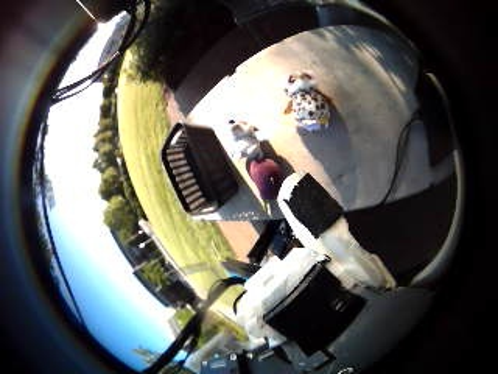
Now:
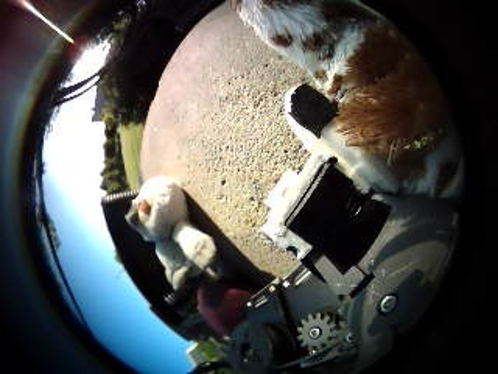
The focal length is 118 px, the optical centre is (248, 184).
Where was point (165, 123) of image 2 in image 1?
[245, 94]
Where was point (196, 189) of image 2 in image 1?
[260, 123]
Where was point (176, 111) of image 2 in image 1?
[256, 92]
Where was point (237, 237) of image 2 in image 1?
[274, 141]
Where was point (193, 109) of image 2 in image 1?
[267, 95]
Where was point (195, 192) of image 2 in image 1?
[258, 124]
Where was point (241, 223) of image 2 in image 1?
[277, 135]
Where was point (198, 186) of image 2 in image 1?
[261, 122]
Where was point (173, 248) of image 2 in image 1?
[251, 140]
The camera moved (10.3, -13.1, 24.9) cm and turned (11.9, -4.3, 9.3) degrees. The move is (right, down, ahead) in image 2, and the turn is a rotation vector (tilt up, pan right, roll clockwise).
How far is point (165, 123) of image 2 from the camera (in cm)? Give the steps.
Same point in image 1: (245, 94)
Lens distortion: too large to triangulate
Estimated depth ~ 14.9 cm
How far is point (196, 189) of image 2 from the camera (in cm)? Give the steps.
Same point in image 1: (260, 123)
Lens distortion: small
Without the rotation = (260, 123) rotated by (-11.9, 4.3, -9.3) degrees = (260, 149)
Shift in x = 260 - 196 = 64 px
Pixels from centre = 260 - 248 = 12 px
Depth = (focal length * move right - pixels from centre * move ahead) / shift = (118 * 10.3 - 12 * 24.9) / 64 = (1215.4 - 298.8) / 64 = 916.6 / 64 = 14.3 cm
